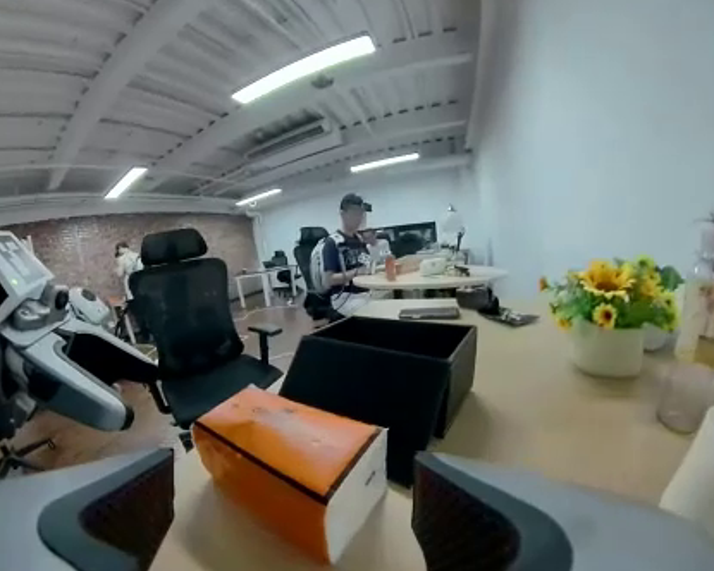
How far does the surface at column 312, row 193 lie from the point of view of this shot?
(A) 59.6 feet
(B) 18.4 feet
(C) 107.2 feet
(D) 33.1 feet
Answer:
B
How far does the surface at column 355, row 300 lie from the point of view of this shot?
(A) 12.5 feet
(B) 6.7 feet
Answer:
B
How far does the surface at column 136, row 117 lie from the point of view of this shot?
(A) 60.9 feet
(B) 14.4 feet
(C) 29.6 feet
(D) 7.0 feet
Answer:
D
How far does the surface at column 276, row 355 lie from the point of view of this shot?
(A) 5.5 feet
(B) 13.1 feet
(C) 8.5 feet
Answer:
C
How far does the surface at column 92, row 262 lie from the point of view of this shot?
(A) 15.8 feet
(B) 5.8 feet
(C) 9.6 feet
Answer:
C
